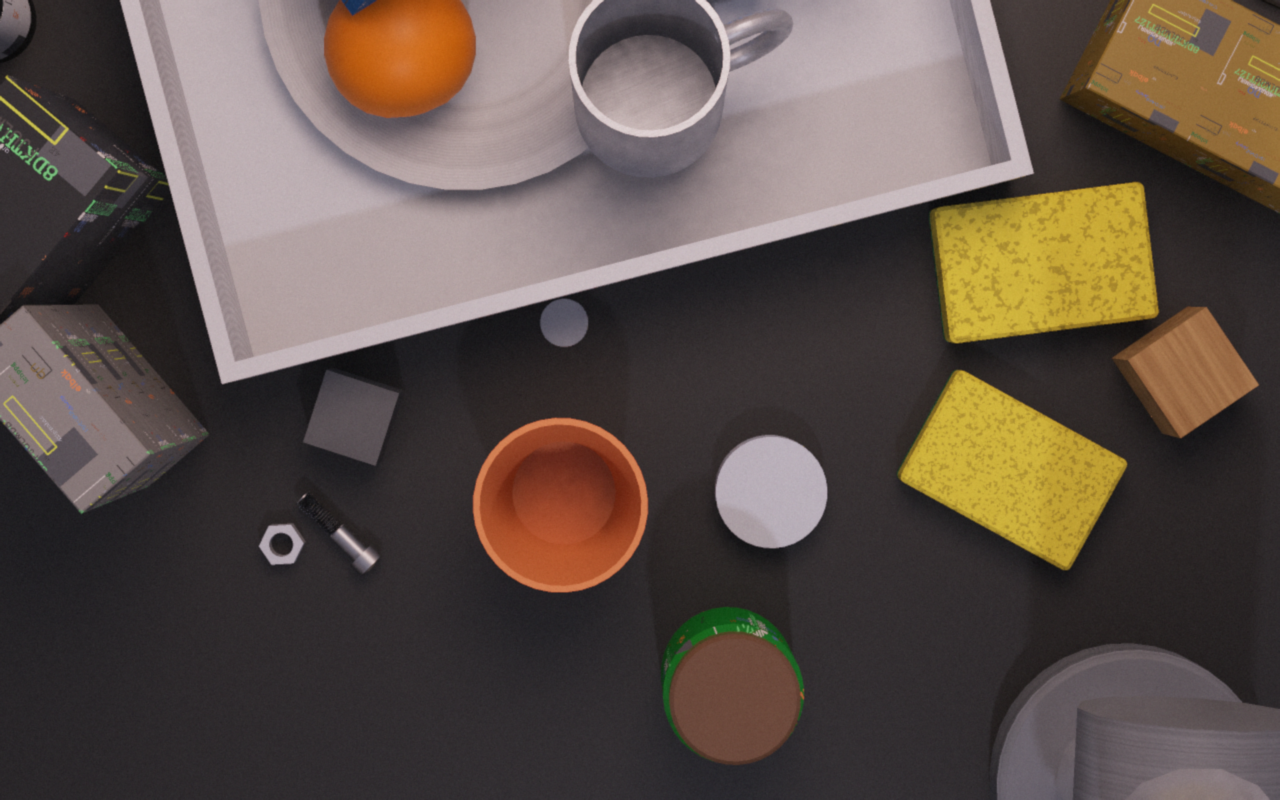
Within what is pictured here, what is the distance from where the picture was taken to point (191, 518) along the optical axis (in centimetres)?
142.7

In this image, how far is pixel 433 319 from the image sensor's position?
1.349 metres

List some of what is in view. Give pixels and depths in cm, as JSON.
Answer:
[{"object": "box", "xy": [89, 404], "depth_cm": 124.3}, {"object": "cap", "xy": [770, 491], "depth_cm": 140.9}]

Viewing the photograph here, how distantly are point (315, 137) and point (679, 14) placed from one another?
0.672ft

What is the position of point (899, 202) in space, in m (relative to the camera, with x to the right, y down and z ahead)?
(0.124, -0.094, 1.349)

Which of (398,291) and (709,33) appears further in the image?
(398,291)

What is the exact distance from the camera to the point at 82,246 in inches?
51.99

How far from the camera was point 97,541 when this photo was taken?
142.7 centimetres

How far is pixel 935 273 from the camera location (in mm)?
1424

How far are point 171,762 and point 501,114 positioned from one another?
36.7 centimetres

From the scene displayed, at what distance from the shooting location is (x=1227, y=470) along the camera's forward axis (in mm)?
1430

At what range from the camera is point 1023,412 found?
140.3cm

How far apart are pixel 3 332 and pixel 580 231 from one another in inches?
12.27

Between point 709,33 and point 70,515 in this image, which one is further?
point 70,515

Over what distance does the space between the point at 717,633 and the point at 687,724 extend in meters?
0.047

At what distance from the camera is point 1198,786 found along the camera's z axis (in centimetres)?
117.7

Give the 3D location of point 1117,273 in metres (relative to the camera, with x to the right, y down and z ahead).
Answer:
(0.235, -0.062, 1.393)
